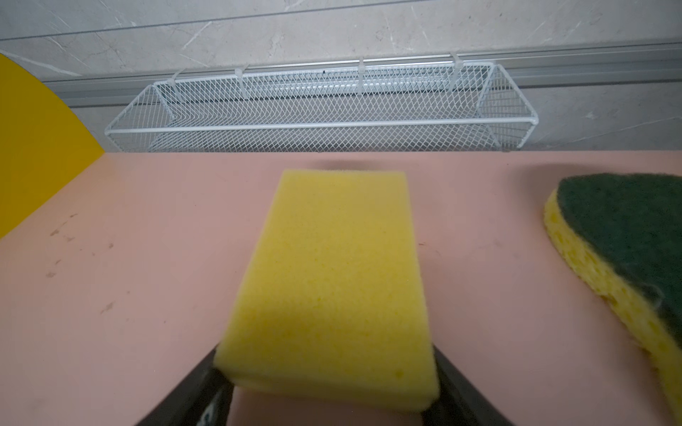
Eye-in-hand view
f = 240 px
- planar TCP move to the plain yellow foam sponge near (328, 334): Left: 0.1 centimetres, up: 2.1 centimetres.
